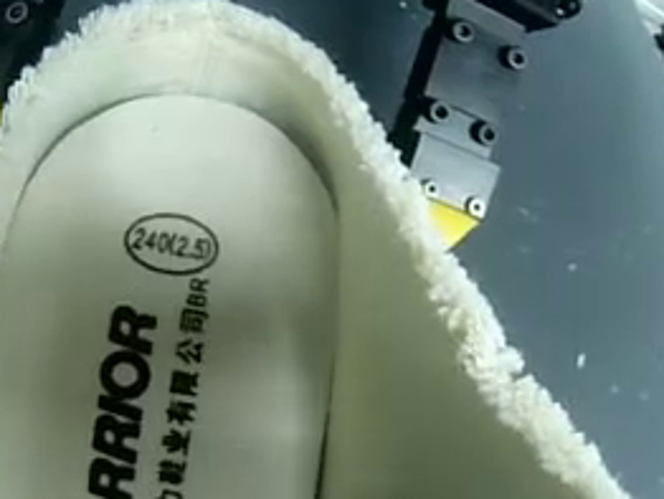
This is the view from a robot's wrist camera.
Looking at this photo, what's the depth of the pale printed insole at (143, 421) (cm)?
8.8
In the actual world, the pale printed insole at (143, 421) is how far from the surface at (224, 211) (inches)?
1.7
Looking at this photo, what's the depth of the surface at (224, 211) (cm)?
10.1
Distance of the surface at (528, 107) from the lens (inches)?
7.2
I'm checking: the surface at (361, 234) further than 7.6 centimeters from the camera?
yes
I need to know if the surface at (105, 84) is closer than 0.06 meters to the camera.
no
